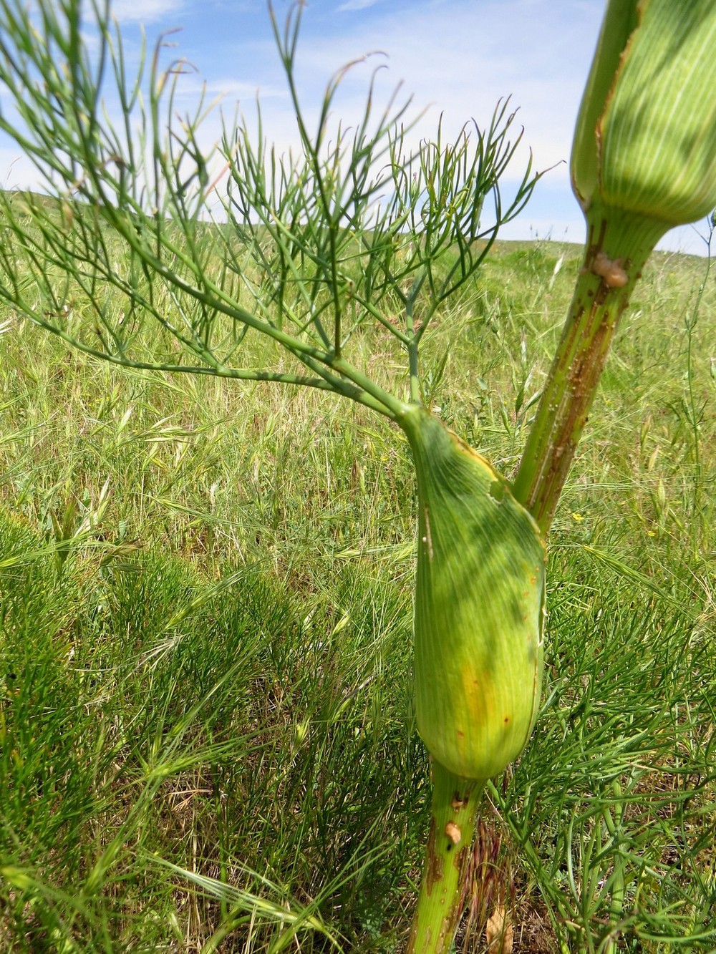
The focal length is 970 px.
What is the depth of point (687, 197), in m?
0.242
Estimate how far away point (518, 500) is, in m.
0.276
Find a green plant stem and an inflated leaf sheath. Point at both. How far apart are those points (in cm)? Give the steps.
Green plant stem: at (581, 354), depth ≈ 26.0 cm
Inflated leaf sheath: at (472, 606), depth ≈ 26.6 cm
Offset across the image ≈ 7.4 cm
Depth offset = 26.6 − 26.0 = 0.6 cm
Total distance = √(offset across the image² + depth offset²) = √(7.4² + 0.6²) = 7.4 cm
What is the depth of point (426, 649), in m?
0.278
